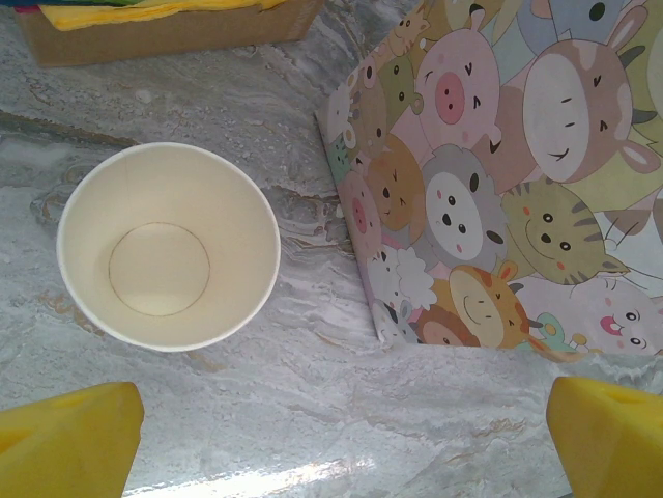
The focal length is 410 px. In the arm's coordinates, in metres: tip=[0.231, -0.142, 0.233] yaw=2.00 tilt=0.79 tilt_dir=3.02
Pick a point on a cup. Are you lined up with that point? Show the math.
Cup: pixel (169, 244)
Going straight down, the gripper lands at: (196, 355)
Error right in the image ≈ -0.025 m
Error up in the image ≈ 0.072 m
Image right, in the arm's axes = (cos(yaw), sin(yaw)) = (cos(2.00), sin(2.00)) = (-0.416, 0.909)
Image up, in the arm's axes = (-sin(yaw), cos(yaw)) = (-0.909, -0.416)
Move = error right × image right + error up × image up = -0.025 × (-0.416, 0.909) + 0.072 × (-0.909, -0.416) = (-0.055, -0.053) m
New position = tip + move = (0.231, -0.142) + (-0.055, -0.053) = (0.176, -0.195) m
Length of the move = √((-0.055)² + (-0.053)²) = 0.076 m
Lined up (within 0.02 m)? 0.076 ≥ 0.02, so no
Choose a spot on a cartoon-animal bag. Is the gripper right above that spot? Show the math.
Cartoon-animal bag: pixel (493, 137)
Going straight down, the gripper lands at: (196, 355)
Error right in the image ≈ 0.106 m
Error up in the image ≈ 0.110 m
Image right, in the arm's axes = (cos(yaw), sin(yaw)) = (cos(2.00), sin(2.00)) = (-0.416, 0.909)
Image up, in the arm's axes = (-sin(yaw), cos(yaw)) = (-0.909, -0.416)
Move = error right × image right + error up × image up = 0.106 × (-0.416, 0.909) + 0.110 × (-0.909, -0.416) = (-0.144, 0.051) m
New position = tip + move = (0.231, -0.142) + (-0.144, 0.051) = (0.087, -0.091) m
Length of the move = √((-0.144)² + 0.051²) = 0.153 m
Lined up (within 0.02 m)? 0.153 ≥ 0.02, so no
